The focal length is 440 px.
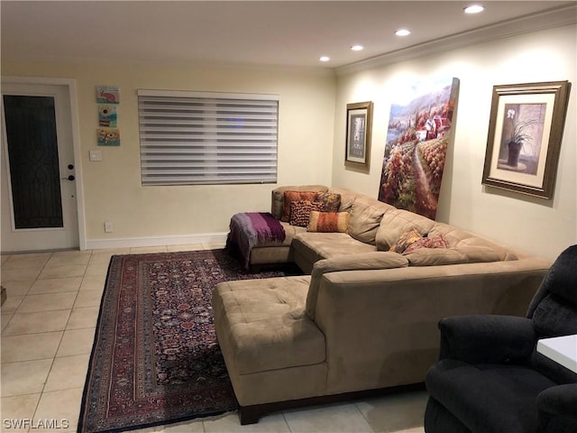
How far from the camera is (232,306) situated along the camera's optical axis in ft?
8.80

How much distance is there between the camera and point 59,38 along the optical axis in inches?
157

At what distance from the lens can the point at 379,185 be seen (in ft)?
16.3

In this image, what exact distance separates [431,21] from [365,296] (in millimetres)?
2076

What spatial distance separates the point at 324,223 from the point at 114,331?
94.8 inches

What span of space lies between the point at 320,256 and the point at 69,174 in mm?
3324

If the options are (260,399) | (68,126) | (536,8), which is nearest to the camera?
(260,399)

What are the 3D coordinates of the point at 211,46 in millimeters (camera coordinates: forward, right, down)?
(4293, -747, -1647)

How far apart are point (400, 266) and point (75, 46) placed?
388cm

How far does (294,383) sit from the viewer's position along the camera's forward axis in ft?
7.75

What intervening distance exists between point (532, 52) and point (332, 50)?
1.96 metres

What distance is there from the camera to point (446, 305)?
2525 millimetres

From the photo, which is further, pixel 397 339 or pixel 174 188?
pixel 174 188

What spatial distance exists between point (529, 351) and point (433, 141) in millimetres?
2253

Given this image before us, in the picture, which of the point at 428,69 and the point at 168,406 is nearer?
the point at 168,406

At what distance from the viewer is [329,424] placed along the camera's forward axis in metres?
2.38

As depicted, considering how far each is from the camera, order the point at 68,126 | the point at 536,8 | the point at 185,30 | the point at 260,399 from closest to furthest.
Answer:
the point at 260,399
the point at 536,8
the point at 185,30
the point at 68,126

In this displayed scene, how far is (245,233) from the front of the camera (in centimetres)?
480

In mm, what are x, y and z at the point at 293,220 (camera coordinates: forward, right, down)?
(5117, 57, 47)

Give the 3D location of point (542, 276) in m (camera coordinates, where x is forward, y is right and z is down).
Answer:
(2.69, 1.54, 0.36)

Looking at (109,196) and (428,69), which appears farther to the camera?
(109,196)

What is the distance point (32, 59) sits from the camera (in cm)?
497

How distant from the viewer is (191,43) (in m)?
4.16
